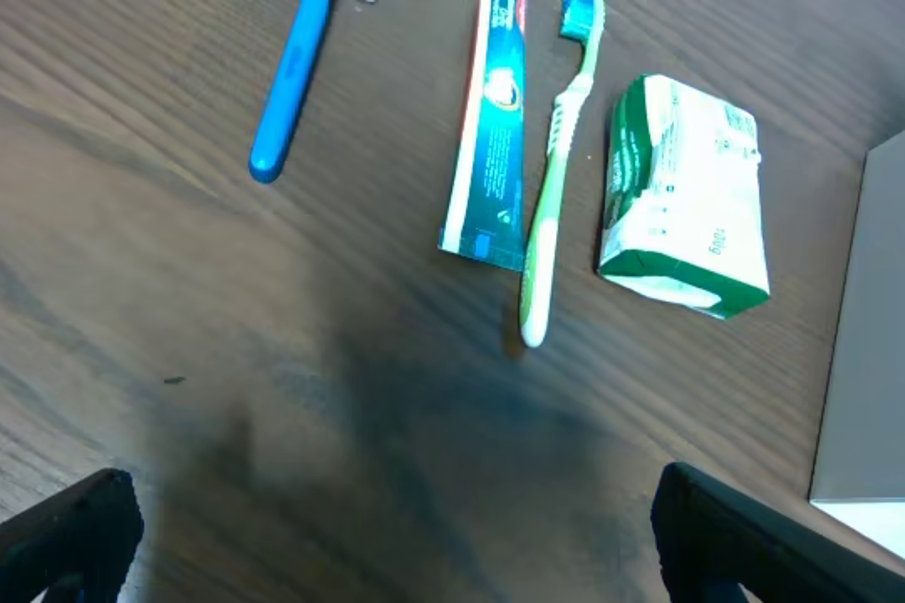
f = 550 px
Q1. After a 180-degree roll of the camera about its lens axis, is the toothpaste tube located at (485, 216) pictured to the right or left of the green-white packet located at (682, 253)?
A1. right

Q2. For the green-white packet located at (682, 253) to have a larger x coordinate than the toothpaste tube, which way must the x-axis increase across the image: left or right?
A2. right

